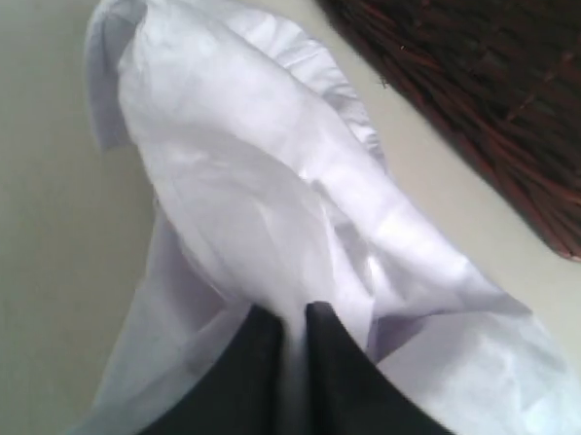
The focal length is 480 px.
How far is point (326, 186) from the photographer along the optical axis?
0.236 metres

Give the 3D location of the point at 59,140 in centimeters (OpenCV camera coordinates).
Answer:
(-13.4, -4.5, 28.0)

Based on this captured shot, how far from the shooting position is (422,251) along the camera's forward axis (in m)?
0.248

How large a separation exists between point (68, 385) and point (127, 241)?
2.90 inches

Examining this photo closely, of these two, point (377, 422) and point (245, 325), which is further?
point (245, 325)

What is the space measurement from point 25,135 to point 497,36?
26.5 centimetres

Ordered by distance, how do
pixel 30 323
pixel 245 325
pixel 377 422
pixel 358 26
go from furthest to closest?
pixel 358 26 > pixel 30 323 > pixel 245 325 > pixel 377 422

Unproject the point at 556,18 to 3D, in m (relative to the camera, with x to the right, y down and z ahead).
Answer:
(0.119, -0.089, 0.214)

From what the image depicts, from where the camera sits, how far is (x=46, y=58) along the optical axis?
30.7 centimetres

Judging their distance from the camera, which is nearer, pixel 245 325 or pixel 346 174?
pixel 245 325

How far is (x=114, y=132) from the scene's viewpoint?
10.89 inches

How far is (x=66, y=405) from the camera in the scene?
0.715ft

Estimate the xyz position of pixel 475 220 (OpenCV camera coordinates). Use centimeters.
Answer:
(11.1, 0.2, 29.0)

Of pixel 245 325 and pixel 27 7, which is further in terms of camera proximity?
pixel 27 7

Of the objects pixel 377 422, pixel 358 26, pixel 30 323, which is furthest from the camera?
pixel 358 26

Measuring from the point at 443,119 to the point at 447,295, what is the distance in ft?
0.401

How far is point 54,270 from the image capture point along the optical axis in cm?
24.5

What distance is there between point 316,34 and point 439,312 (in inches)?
8.58

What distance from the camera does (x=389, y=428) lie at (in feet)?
0.223

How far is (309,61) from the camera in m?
0.309

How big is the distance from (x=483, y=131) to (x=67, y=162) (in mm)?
241

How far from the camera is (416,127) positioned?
31.8 cm
